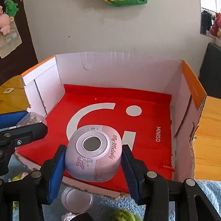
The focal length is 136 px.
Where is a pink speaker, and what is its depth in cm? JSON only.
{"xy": [93, 152], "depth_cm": 10.3}
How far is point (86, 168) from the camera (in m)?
0.099
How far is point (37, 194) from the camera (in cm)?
6.1
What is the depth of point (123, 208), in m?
0.135
